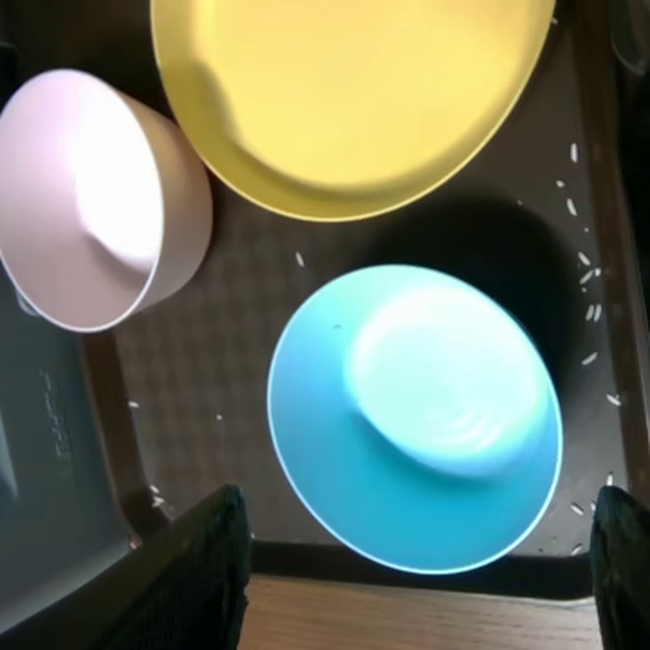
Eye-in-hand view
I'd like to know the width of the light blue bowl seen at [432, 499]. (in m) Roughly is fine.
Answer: 0.12
